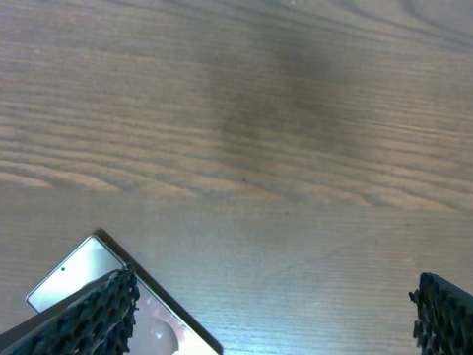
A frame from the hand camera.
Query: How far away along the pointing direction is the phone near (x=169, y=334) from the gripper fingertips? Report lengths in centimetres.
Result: 11.8 cm.
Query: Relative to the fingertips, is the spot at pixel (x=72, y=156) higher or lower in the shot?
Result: Higher.
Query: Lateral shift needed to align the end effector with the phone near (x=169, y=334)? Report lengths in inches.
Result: Left 3.9 in.
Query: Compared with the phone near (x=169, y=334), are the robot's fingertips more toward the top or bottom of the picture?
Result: Top.
